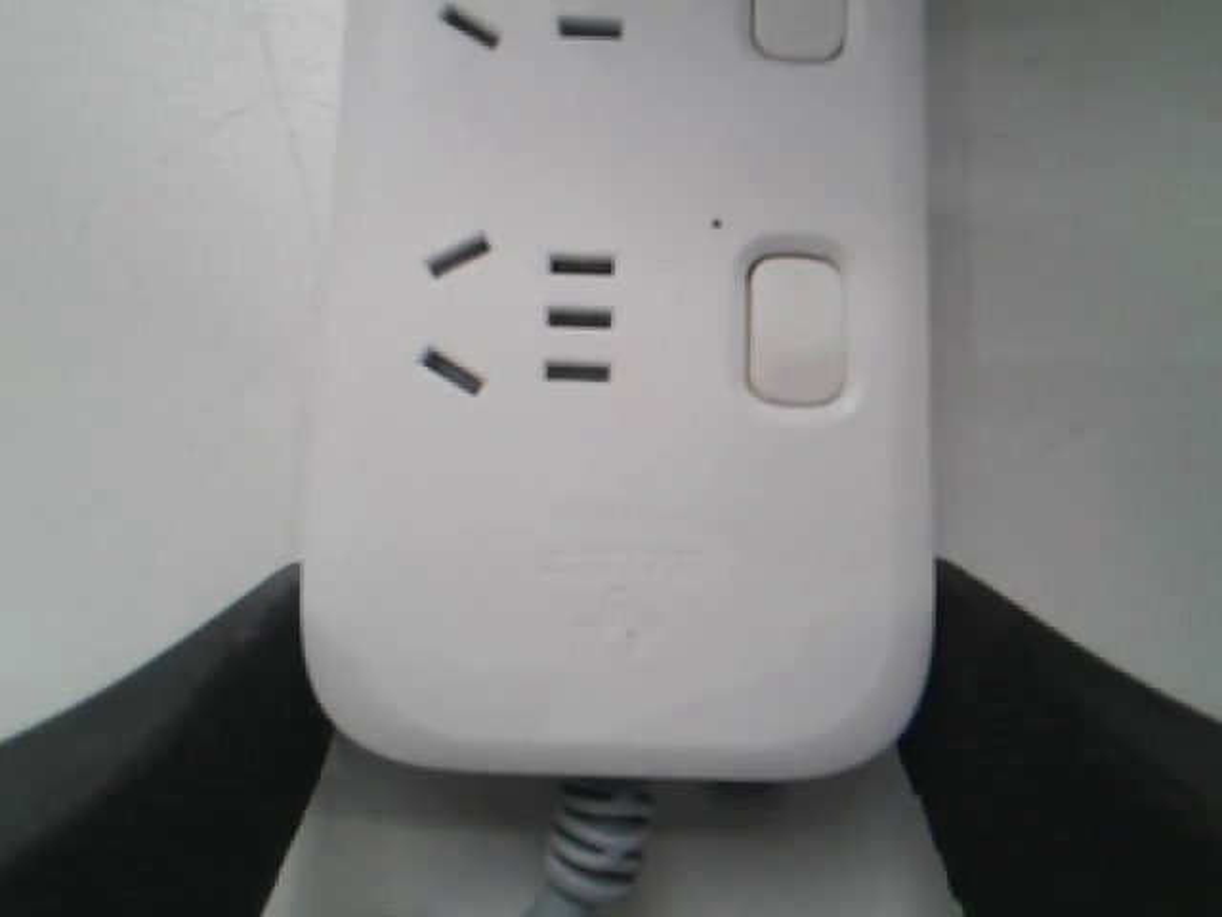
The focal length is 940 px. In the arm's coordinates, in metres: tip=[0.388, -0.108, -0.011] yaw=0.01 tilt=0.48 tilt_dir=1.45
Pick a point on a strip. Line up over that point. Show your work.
Strip: pixel (621, 478)
Going straight down, the gripper lands at: (620, 666)
Error right in the image ~ -0.002 m
Error up in the image ~ 0.023 m
Image right, in the arm's axes = (cos(yaw), sin(yaw)) = (cos(0.01), sin(0.01)) = (1.000, 0.010)
Image up, in the arm's axes = (-sin(yaw), cos(yaw)) = (-0.010, 1.000)
Move = error right * image right + error up * image up = -0.002 * (1.000, 0.010) + 0.023 * (-0.010, 1.000) = (-0.002, 0.023) m
Goal = tip + move = (0.388, -0.108) + (-0.002, 0.023) = (0.386, -0.085) m
Length of the move = sqrt((-0.002)**2 + 0.023**2) = 0.023 m
Lined up before moving (within 0.02 m)? 0.023 >= 0.02, so no
